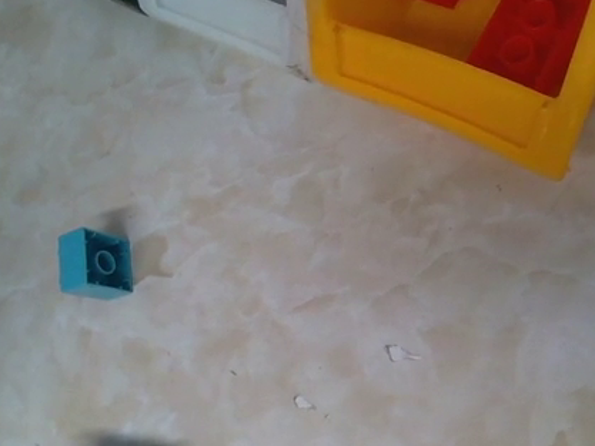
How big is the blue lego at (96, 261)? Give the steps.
Physical size: about 3.6 cm
Edge pixels: (96, 231), (96, 298)
Apparent size = 298 - 231 = 67 px
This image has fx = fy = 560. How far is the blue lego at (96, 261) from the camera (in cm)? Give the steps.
Distance = focal length * physical size / apparent size = 560 * 3.6 / 67 = 30.1 cm
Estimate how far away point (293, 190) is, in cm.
28.1
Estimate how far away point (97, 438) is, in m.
0.308
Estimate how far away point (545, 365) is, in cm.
22.3
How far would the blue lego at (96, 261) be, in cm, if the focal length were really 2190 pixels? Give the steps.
Distance = focal length * physical size / apparent size = 2190 * 3.6 / 67 = 117.7 cm
